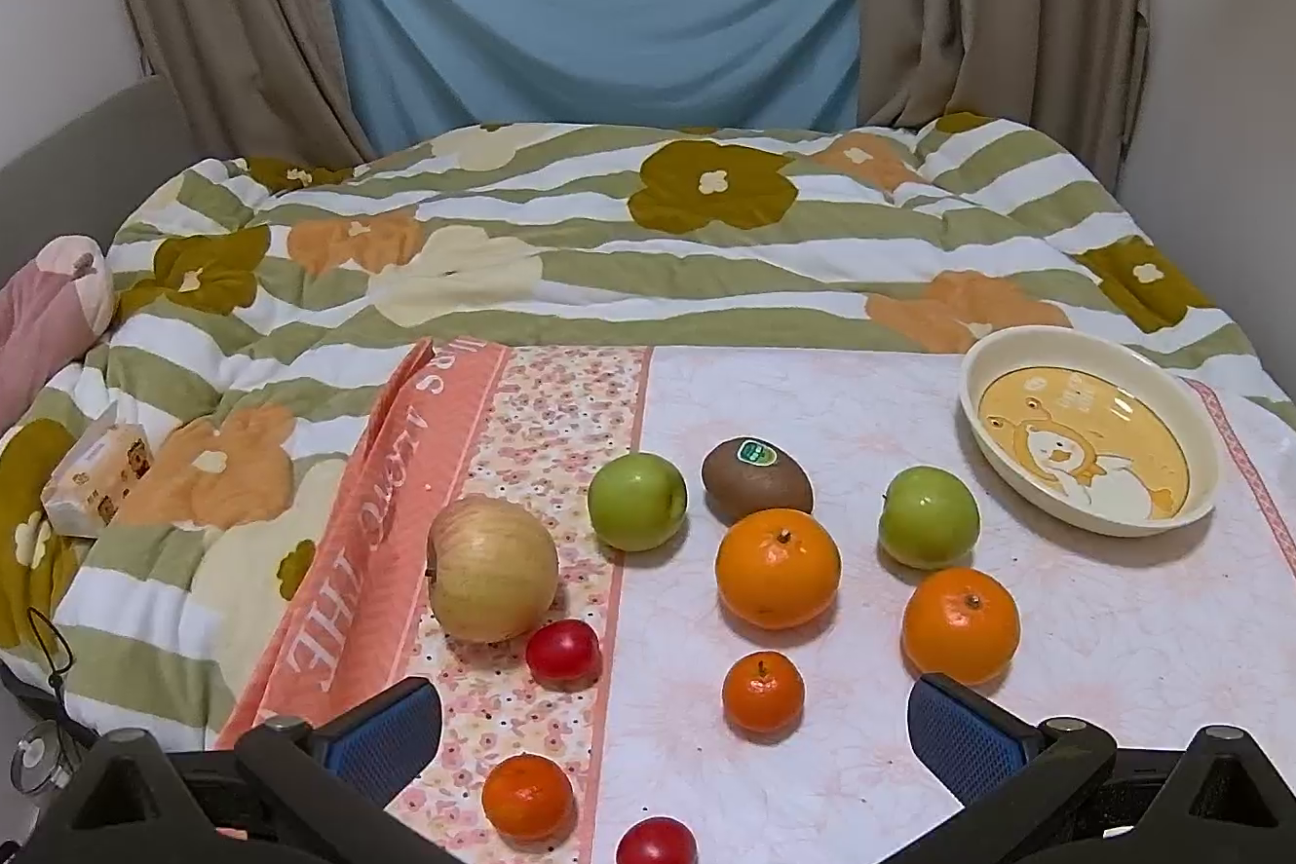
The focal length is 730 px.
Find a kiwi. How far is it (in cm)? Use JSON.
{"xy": [747, 476], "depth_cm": 39.2}
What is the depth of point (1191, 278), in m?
1.14
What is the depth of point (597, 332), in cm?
87.9
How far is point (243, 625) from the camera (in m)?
0.62
